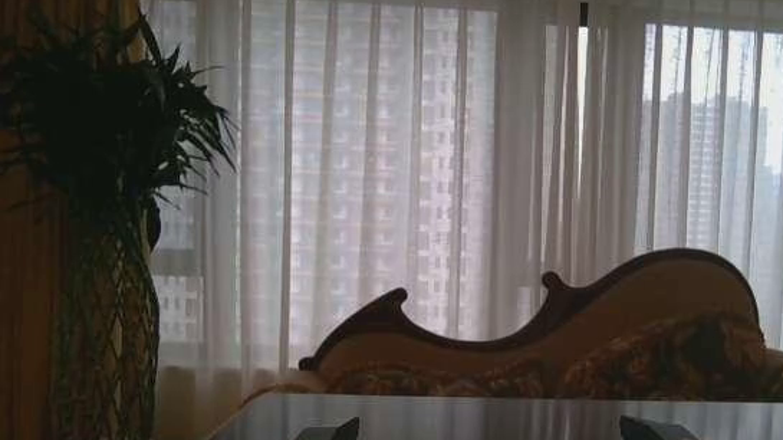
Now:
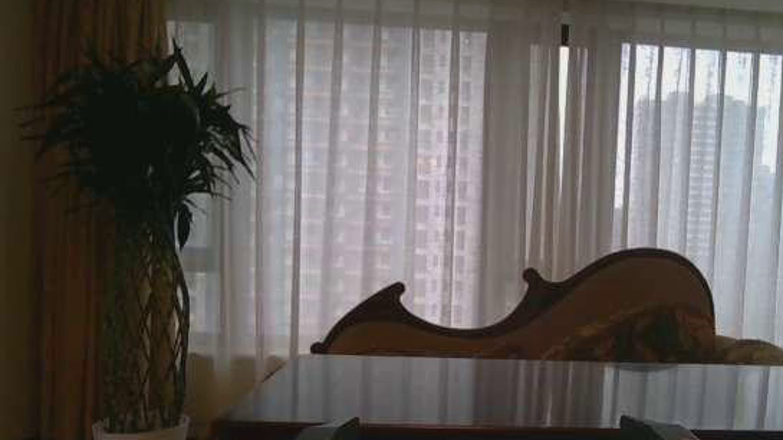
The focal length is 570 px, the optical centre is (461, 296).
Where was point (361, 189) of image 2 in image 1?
[358, 184]
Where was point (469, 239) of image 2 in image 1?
[477, 239]
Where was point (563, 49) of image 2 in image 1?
[582, 30]
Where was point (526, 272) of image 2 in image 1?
[545, 275]
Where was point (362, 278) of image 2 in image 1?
[361, 280]
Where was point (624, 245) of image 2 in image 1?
[650, 246]
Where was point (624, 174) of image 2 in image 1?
[649, 167]
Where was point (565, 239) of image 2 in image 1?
[584, 239]
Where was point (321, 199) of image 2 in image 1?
[315, 197]
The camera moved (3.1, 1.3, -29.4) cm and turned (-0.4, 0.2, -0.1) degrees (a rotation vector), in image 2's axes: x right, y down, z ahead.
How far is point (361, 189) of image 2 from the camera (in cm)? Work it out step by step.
Same point in image 1: (358, 184)
Lens distortion: small
With the camera's turn undone = (358, 184) rotated by (0.4, -0.2, 0.1) degrees = (356, 180)
Disparity in y = 180 - 189 = -9 px, too small to triangulate
Depth: about 284.0 cm
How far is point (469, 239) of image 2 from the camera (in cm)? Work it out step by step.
Same point in image 1: (477, 239)
Lens distortion: small
With the camera's turn undone = (477, 239) rotated by (0.4, -0.2, 0.1) degrees = (475, 235)
Disparity in x = 475 - 469 = 6 px, too small to triangulate
Depth: about 290.5 cm
